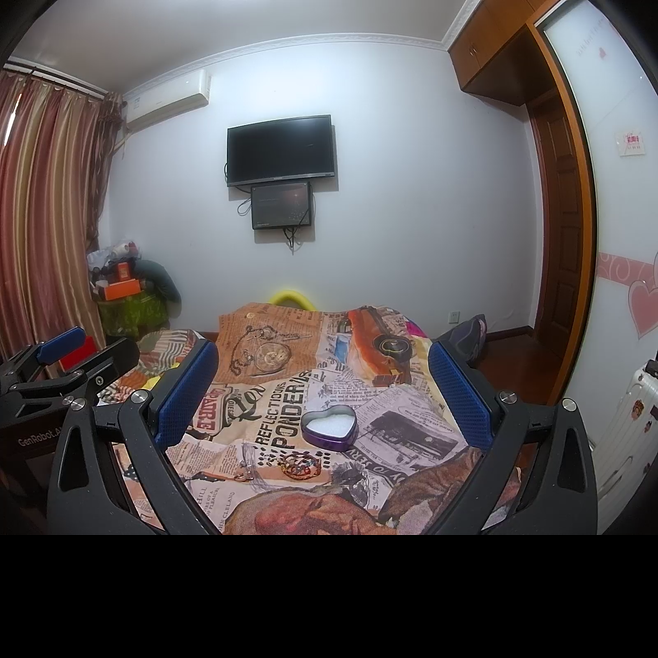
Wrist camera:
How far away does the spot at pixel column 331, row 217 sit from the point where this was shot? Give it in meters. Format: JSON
{"value_m": 1.61}
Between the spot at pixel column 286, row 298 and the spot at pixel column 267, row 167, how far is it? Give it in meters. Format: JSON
{"value_m": 0.87}
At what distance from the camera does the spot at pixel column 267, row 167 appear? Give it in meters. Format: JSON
{"value_m": 1.50}
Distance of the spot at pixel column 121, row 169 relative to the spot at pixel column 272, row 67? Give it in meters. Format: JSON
{"value_m": 1.57}
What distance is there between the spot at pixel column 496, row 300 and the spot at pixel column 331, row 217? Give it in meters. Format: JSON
{"value_m": 1.44}
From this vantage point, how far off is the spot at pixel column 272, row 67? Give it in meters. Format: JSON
{"value_m": 1.43}
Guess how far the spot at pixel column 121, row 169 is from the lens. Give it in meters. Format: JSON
{"value_m": 1.62}
